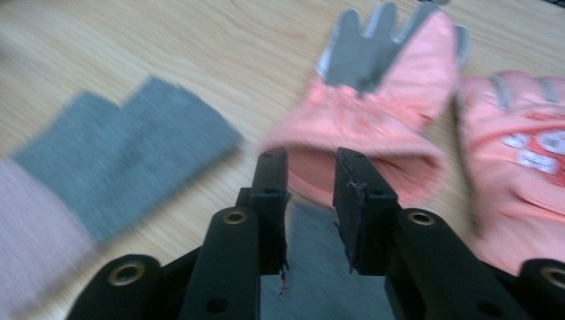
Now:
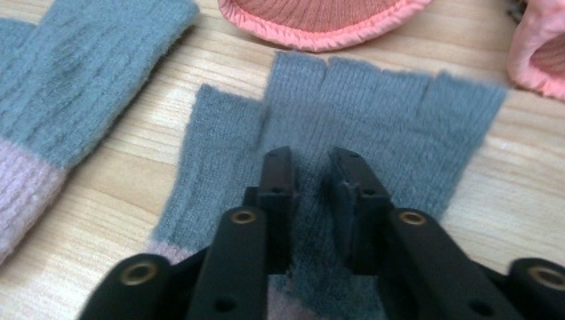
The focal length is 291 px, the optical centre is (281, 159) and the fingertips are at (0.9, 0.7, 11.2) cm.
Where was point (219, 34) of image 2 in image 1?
[250, 159]
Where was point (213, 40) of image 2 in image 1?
[246, 165]
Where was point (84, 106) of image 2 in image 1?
[133, 195]
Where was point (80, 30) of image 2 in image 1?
[150, 126]
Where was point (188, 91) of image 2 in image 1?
[214, 204]
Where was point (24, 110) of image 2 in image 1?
[89, 186]
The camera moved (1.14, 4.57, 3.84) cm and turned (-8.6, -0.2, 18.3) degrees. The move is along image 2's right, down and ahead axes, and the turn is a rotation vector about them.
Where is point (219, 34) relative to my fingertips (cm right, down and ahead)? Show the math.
Match in image 1: (250, 159)
Lens distortion: small
Corrected for the turn = (250, 159) rotated by (8.6, 0.2, -18.3) degrees = (245, 125)
Shift in y = 125 − 34 = 91 px
Pixels from centre = 125 − 159 = -34 px
Depth = (focal length × move down − pixels from centre × move ahead) ÷ shift = (291 × 4.57 − (-34) × 3.84) ÷ 91 = (1329.87 − (-130.56)) ÷ 91 = 1460.43 ÷ 91 = 16.0 cm
Right of the camera ≈ -3.5 cm
Down from the camera ≈ -7.0 cm
From the fingertips = (right, down, depth) − fingertips = (-3.5, -7.0, 16.0) − (0.9, 0.7, 11.2) = (-4.4, -7.7, 4.8) cm
Between the fingers? no
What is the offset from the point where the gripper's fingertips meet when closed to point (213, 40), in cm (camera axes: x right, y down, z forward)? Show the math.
Match in image 1: (246, 165)
Lens distortion: small
Corrected for the turn = (246, 165) rotated by (8.6, 0.2, -18.3) degrees = (244, 133)
Shift in y = 133 − 40 = 93 px
Pixels from centre = 133 − 159 = -26 px
Depth = (focal length × move down − pixels from centre × move ahead) ÷ shift = (291 × 4.57 − (-26) × 3.84) ÷ 93 = (1329.87 − (-99.84)) ÷ 93 = 1429.71 ÷ 93 = 15.4 cm
Right of the camera = (x − centre x) × depth ÷ focal length = (213 − 281) × 15.4 ÷ 291 = -3.6 cm
Down from the camera = (y − centre y) × depth ÷ focal length = (40 − 159) × 15.4 ÷ 291 = -6.3 cm
From the fingertips = (right, down, depth) − fingertips = (-3.6, -6.3, 15.4) − (0.9, 0.7, 11.2) = (-4.5, -7.0, 4.2) cm
Between the fingers? no
